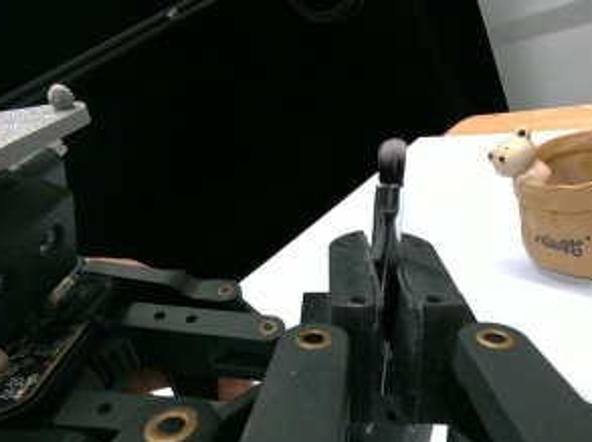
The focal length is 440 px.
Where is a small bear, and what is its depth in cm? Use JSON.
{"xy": [516, 162], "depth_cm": 27.4}
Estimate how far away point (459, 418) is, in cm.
7.5
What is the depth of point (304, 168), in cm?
126.0
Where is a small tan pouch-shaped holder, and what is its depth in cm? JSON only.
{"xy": [590, 214], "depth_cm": 25.8}
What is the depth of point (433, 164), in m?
0.567
